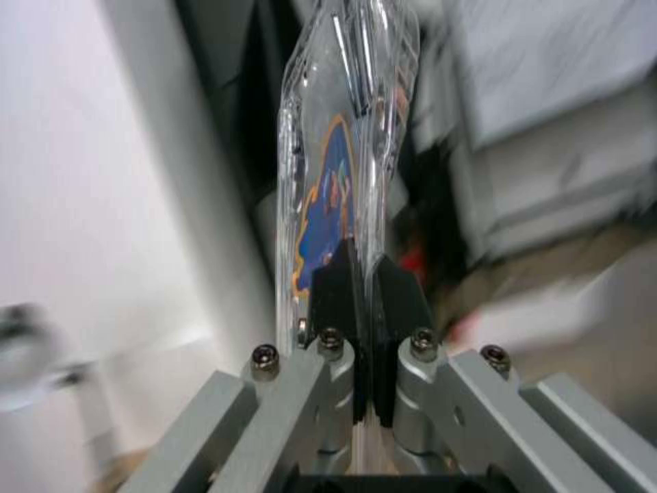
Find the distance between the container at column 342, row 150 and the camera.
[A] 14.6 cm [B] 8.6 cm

[A]

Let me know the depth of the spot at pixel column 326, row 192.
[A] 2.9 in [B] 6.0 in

[B]

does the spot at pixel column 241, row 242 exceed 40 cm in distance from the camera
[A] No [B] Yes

[B]

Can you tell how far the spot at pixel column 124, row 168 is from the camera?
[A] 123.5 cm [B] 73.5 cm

[B]

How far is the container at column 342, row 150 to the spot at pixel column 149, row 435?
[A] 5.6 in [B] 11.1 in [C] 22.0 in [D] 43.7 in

[D]

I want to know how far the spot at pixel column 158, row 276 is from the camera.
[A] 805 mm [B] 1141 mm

[A]

